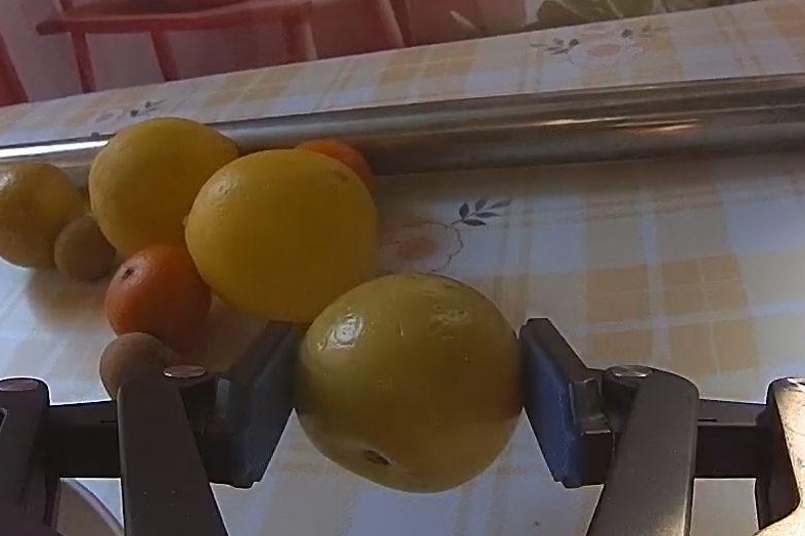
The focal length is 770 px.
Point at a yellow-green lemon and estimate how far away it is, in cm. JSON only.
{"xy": [407, 383], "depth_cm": 12.1}
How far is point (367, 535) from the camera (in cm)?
17.3
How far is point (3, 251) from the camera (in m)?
0.292
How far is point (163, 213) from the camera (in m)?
0.270
